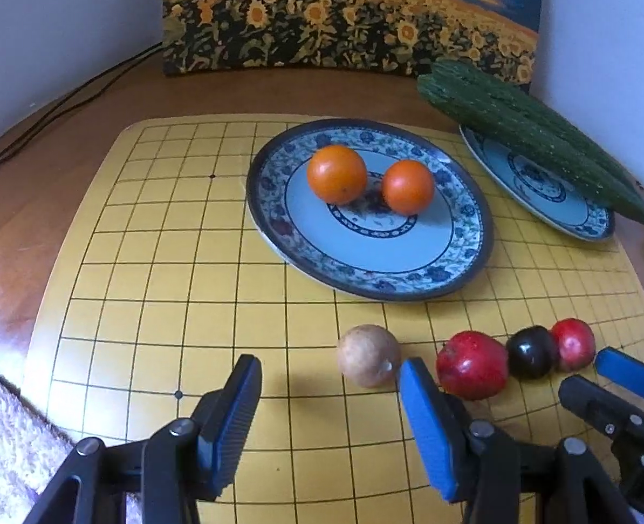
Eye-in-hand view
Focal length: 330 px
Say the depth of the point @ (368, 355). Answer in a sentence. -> I'd say 11.8 cm.
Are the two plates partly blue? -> Yes, both are.
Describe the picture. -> Black gripper fingers with blue pads reach over a yellow grid board holding two patterned plates, with two orange round items on one, long green cucumbers resting on the other, and several round produce items in front.
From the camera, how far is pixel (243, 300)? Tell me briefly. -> 15.2 cm from the camera.
